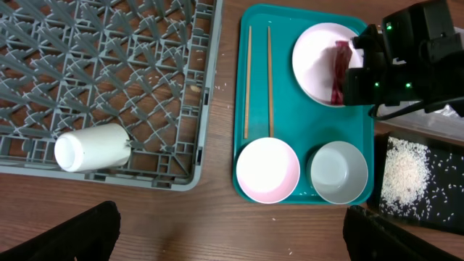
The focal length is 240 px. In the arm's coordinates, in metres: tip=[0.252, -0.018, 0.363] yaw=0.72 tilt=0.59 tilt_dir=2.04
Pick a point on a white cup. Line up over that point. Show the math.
White cup: at (92, 148)
Spot straight below the gripper: (202, 173)
Gap right in the picture ≈ -0.160 m
Gap up in the picture ≈ 0.036 m
Picture right, in the arm's axes = (cos(yaw), sin(yaw)) = (cos(0.72), sin(0.72)) = (0.752, 0.659)
Picture up, in the arm's axes = (-sin(yaw), cos(yaw)) = (-0.659, 0.752)
Move = gap right × picture right + gap up × picture up = -0.160 × (0.752, 0.659) + 0.036 × (-0.659, 0.752) = (-0.144, -0.078) m
Target = tip + move = (0.252, -0.018) + (-0.144, -0.078) = (0.108, -0.096) m
Length of the move = √((-0.144)² + (-0.078)²) = 0.164 m
Already lined up (within 0.02 m)? 0.164 ≥ 0.02, so no
